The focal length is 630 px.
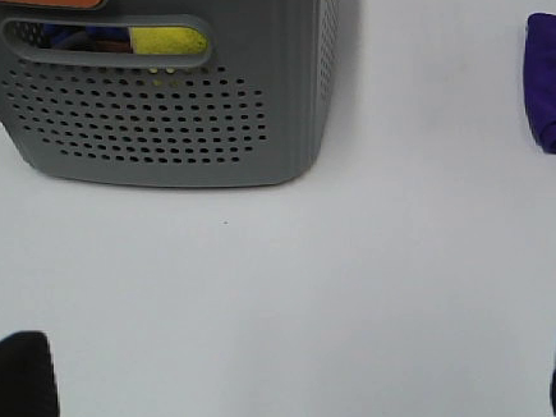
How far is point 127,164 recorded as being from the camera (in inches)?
17.94

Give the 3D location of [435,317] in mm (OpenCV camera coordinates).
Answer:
(100, 69, 400)

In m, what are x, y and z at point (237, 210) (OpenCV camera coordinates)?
(-0.030, 0.001, 0.463)

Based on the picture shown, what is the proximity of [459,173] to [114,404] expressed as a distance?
0.955ft

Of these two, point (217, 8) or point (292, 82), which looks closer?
point (217, 8)

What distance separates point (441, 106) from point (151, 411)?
32.9 cm

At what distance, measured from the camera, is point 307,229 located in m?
0.449

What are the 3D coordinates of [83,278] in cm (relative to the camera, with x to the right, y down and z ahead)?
(-13.1, 4.7, 43.3)

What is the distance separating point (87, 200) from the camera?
47.7 centimetres

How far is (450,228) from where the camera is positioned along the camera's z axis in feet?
1.456

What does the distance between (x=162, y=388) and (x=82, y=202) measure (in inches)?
6.52

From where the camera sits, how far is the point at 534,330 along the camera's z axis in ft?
1.288

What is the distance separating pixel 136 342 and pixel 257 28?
0.205m

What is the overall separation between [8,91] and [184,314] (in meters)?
0.183

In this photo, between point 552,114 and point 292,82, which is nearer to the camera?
point 292,82

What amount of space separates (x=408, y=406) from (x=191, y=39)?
0.258 m

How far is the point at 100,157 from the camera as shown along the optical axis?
0.455 meters

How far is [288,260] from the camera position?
0.434 metres

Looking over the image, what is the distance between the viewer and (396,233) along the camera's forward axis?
443 mm

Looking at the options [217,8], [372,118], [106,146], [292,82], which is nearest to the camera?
[217,8]

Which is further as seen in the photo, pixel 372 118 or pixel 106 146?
pixel 372 118

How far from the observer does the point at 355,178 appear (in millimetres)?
477

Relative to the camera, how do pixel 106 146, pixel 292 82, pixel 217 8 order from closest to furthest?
pixel 217 8 → pixel 292 82 → pixel 106 146
